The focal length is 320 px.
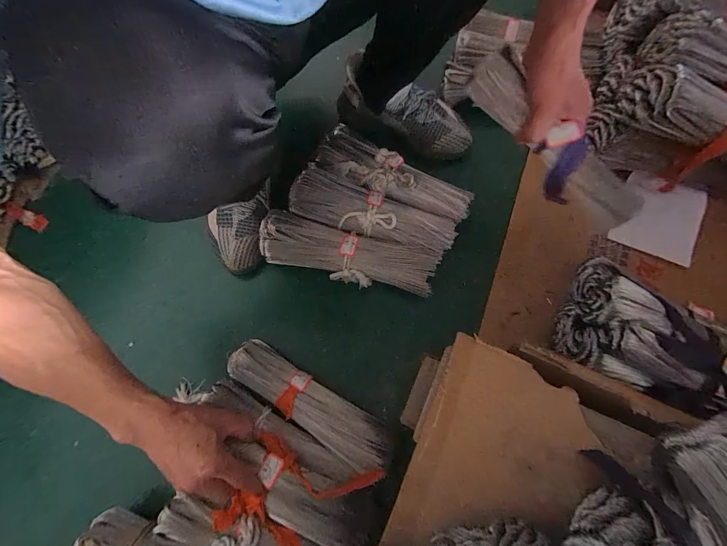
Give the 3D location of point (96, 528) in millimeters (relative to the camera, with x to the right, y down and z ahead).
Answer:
(-306, 293, 366)

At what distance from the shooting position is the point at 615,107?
522 millimetres

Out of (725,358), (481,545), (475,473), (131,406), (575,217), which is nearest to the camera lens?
(481,545)

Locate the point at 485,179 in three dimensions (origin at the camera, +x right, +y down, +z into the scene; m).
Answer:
(0.224, -0.172, 0.588)

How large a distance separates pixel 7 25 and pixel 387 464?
1.626 feet

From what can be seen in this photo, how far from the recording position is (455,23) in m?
0.39

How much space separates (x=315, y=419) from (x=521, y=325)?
33.8 cm

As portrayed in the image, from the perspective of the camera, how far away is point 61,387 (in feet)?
1.00

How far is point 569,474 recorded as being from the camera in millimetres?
284

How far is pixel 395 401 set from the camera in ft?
1.51

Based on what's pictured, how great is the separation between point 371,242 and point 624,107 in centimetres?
43.8

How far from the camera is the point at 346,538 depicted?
387 millimetres

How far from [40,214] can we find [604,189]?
0.89 meters

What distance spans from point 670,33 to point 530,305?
0.46 metres

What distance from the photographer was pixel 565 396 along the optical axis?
12.20 inches

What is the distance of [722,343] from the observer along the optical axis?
38.4 centimetres

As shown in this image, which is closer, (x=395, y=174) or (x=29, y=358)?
(x=29, y=358)

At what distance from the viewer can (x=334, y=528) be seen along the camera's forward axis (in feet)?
1.27

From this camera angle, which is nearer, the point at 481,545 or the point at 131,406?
the point at 481,545

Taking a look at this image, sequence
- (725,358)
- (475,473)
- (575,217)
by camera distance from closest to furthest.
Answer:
1. (475,473)
2. (725,358)
3. (575,217)

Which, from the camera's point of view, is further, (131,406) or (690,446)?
(131,406)

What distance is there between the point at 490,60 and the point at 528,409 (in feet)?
1.26

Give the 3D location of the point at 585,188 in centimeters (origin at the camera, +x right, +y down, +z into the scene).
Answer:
(27.6, -10.4, 39.6)
